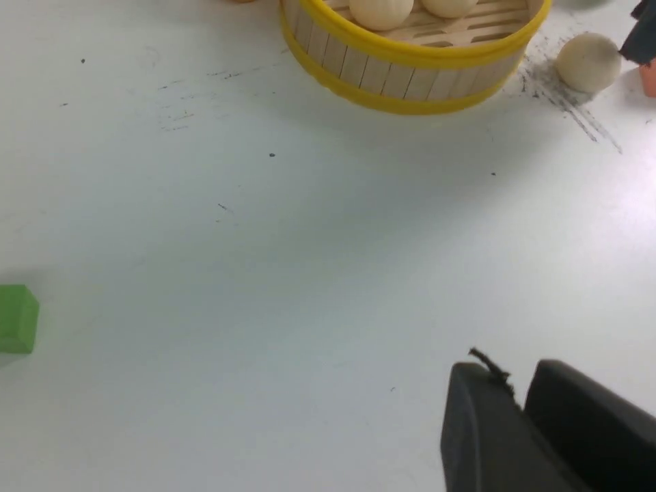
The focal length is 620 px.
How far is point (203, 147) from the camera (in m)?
0.487
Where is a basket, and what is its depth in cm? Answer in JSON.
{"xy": [429, 67], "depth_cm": 46.9}
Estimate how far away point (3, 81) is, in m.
0.505
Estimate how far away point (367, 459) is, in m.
0.384
